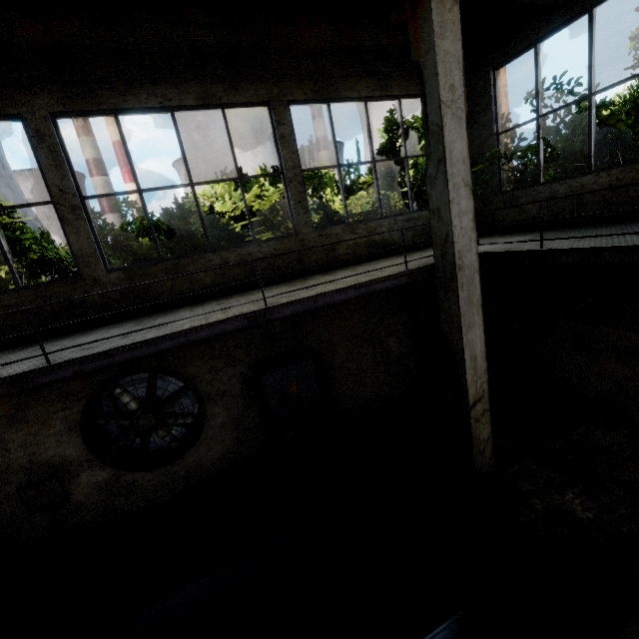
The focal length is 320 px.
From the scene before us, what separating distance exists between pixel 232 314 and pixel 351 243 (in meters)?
4.00

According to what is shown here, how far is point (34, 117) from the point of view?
5098 mm

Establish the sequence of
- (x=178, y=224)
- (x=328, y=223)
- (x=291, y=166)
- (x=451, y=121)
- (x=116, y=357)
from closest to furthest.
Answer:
(x=116, y=357)
(x=451, y=121)
(x=291, y=166)
(x=328, y=223)
(x=178, y=224)

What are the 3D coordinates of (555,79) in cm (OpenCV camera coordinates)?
(553, -562, 748)

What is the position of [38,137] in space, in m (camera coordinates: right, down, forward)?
(-4.53, -2.94, 5.15)

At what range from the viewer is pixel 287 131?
21.5 feet

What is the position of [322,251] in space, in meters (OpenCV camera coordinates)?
(0.08, -1.55, 7.25)

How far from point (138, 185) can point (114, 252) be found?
13026mm

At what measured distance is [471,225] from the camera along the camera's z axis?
490cm

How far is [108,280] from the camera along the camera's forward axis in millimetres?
5805

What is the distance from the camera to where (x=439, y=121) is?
4.46m

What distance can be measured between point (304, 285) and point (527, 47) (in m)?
6.45

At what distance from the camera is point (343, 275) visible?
20.4ft

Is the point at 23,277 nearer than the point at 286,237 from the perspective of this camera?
No

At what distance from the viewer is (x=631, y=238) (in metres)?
4.03

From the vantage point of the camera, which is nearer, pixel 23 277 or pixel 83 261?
pixel 83 261

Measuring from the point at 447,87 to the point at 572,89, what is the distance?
17.8ft

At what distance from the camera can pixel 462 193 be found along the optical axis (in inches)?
187

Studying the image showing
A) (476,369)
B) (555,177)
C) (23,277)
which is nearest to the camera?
(476,369)

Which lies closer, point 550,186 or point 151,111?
point 151,111

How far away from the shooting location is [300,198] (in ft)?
22.5

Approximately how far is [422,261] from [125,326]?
5.29 meters

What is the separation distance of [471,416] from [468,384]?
614 mm
